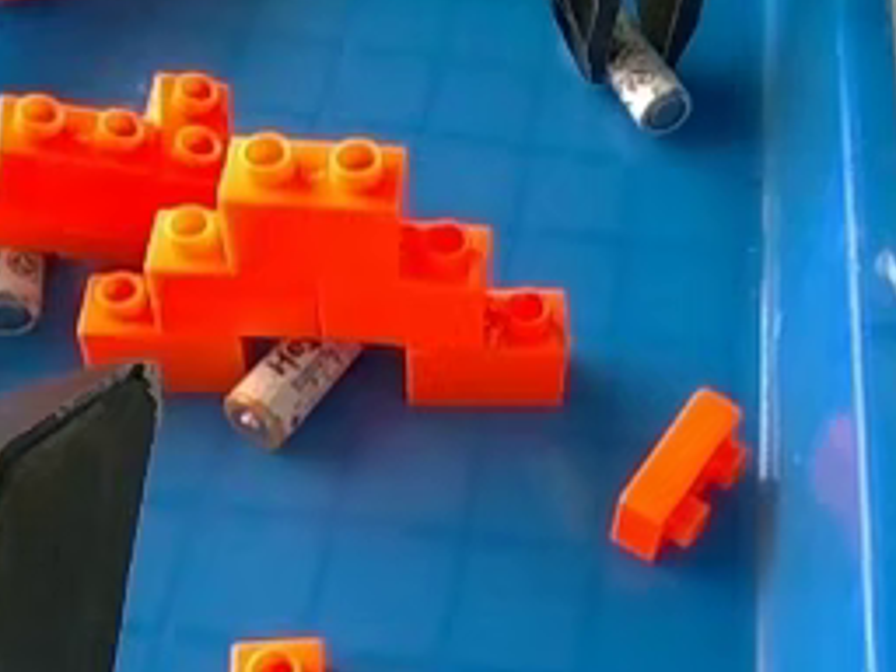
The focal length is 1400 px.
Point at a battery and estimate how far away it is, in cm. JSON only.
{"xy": [285, 386], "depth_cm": 24.2}
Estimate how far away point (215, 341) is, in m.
0.244
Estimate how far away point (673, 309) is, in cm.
26.9
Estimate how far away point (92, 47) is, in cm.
31.0
